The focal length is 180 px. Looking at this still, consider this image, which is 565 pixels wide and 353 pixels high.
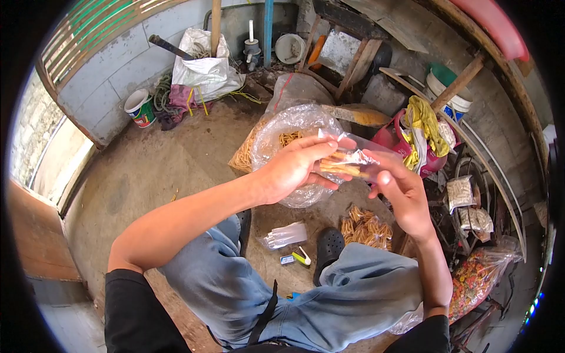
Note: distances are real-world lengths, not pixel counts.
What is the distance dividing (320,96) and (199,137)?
0.659 m

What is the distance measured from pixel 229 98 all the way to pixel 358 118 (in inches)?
28.78

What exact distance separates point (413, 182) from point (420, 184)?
0.50 inches

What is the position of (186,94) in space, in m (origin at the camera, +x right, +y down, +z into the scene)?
(-0.526, -0.479, 0.777)

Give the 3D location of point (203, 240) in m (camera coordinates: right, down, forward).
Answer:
(-0.122, 0.085, 0.240)

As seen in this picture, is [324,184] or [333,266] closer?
[324,184]

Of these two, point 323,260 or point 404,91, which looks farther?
point 404,91

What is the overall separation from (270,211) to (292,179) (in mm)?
583

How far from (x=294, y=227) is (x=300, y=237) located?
0.170ft

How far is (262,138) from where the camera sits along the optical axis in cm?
58.2

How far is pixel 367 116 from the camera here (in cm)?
70.2

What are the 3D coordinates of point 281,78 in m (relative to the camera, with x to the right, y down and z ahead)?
(-0.019, -0.540, 0.820)

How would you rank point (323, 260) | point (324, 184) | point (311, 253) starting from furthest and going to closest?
point (311, 253), point (323, 260), point (324, 184)

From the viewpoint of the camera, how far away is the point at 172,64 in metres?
0.777

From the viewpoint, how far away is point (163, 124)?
833 millimetres

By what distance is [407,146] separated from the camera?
51.1cm

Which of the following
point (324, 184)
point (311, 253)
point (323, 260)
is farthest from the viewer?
point (311, 253)

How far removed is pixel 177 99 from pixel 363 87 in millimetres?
1330

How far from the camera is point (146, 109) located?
758 mm

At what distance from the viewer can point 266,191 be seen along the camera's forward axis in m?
0.221

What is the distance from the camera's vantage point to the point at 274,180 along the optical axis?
0.209 meters

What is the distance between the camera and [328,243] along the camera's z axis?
696 mm

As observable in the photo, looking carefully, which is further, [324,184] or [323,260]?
[323,260]
